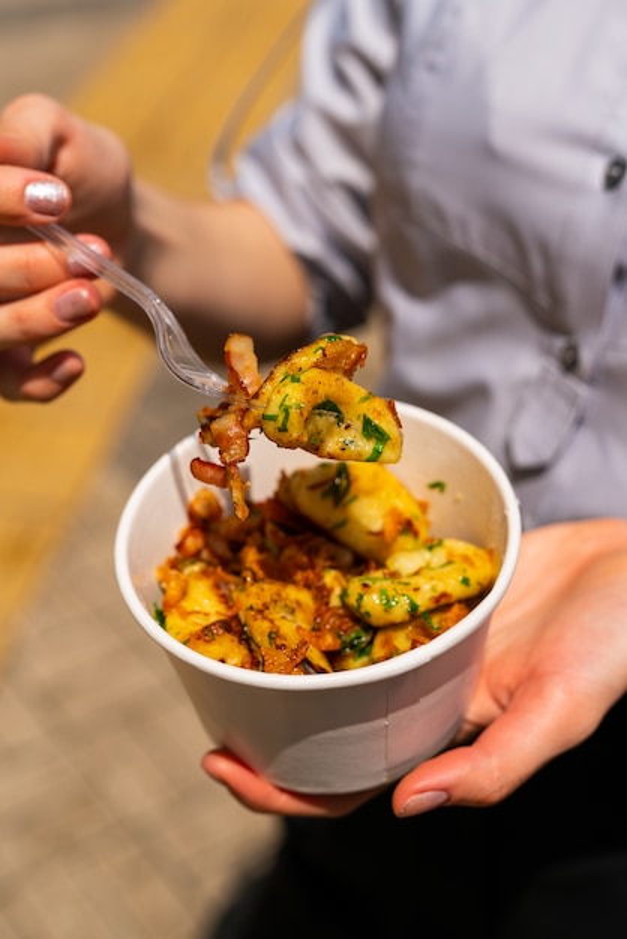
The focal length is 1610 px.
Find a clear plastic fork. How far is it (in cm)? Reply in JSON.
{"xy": [149, 303], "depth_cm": 48.6}
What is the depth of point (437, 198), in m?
0.57
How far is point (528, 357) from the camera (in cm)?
55.8
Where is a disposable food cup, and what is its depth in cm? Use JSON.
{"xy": [350, 701], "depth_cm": 43.8}
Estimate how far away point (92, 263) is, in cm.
50.0
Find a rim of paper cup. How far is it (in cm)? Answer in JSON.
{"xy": [345, 675], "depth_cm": 42.5}
